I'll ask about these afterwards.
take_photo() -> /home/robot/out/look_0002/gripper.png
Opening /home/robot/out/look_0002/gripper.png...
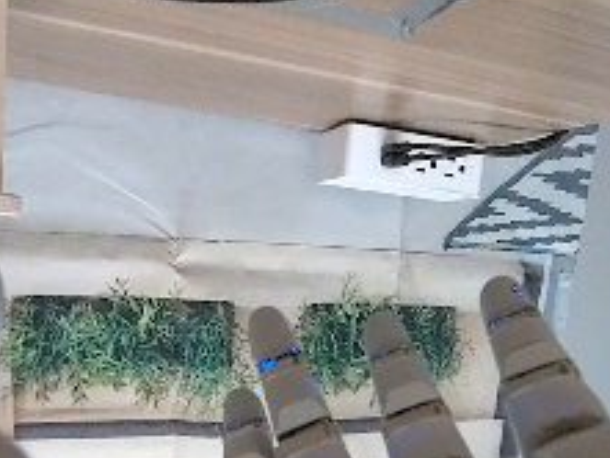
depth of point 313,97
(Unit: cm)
around 51.2 cm
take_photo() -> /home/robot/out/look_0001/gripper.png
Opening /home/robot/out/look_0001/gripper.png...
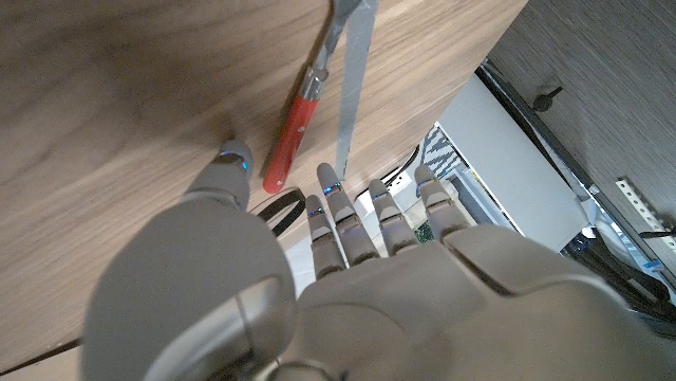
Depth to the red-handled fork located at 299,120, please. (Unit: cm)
around 14.5 cm
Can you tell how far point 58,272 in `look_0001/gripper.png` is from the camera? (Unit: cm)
around 14.3 cm
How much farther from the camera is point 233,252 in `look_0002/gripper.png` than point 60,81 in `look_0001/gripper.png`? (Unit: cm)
54.0 cm
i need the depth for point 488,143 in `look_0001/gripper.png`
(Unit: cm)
around 149.9 cm
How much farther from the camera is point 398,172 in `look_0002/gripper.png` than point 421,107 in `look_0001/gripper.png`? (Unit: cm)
27.8 cm
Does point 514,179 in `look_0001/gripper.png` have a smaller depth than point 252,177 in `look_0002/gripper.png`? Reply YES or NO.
NO
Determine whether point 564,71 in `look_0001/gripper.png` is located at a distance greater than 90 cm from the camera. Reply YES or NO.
YES
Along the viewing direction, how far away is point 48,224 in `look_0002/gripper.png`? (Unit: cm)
around 55.5 cm
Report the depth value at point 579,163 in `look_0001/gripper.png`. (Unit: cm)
around 139.6 cm
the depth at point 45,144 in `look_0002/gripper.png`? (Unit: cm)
around 54.7 cm
